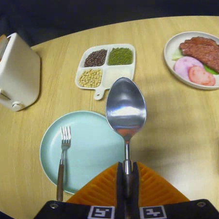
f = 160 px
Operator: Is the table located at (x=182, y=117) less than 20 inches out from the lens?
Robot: Yes.
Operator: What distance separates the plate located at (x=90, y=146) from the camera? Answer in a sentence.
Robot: I'd estimate 13.2 inches.
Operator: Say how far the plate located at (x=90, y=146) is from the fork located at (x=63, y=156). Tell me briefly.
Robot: About 2.6 inches.
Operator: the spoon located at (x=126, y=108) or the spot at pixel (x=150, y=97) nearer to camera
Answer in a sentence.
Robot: That's the spoon located at (x=126, y=108).
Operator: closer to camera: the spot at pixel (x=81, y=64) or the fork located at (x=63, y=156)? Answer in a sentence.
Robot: The fork located at (x=63, y=156) is closer.
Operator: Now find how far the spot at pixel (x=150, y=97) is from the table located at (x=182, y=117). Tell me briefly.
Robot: approx 3.5 inches
